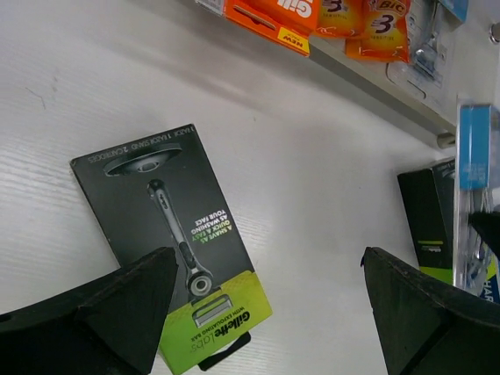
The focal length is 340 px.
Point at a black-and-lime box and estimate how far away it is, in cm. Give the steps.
Location: (151, 188)
Edge pixels: (130, 142), (227, 344)
Span in pixels = √((227 − 130)² + (344 − 142)²) = 224 px
True span ≈ 17.8 cm
Distance from the camera = focal length × true span / span in pixels = 340 × 17.8 / 224 = 27.0 cm
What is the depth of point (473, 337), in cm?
6.6
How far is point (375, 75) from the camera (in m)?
0.376
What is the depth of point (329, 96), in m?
0.421
